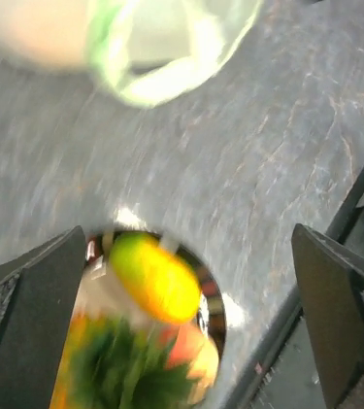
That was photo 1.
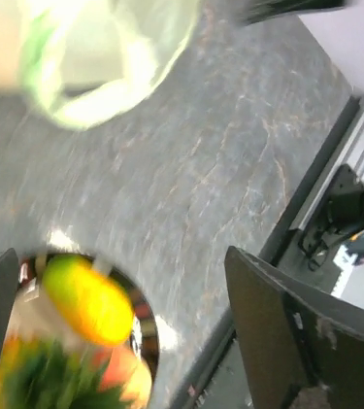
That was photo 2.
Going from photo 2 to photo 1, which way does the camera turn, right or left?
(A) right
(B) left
(B)
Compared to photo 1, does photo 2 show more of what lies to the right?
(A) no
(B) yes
(B)
